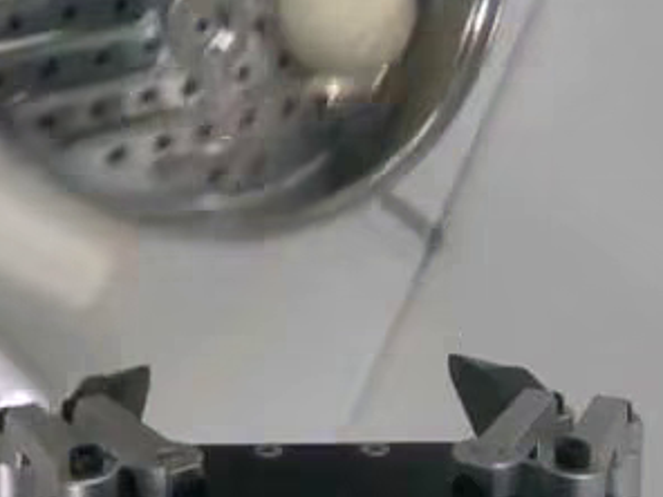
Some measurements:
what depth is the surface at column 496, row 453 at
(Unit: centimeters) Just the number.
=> 16.2
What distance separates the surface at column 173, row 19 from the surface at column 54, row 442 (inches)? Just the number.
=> 9.8
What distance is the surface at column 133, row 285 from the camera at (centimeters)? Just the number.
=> 49.9
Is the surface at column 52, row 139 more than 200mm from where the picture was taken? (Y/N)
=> Y.
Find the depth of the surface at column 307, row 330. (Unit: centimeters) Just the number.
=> 57.5
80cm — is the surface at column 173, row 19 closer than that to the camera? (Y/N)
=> Y.
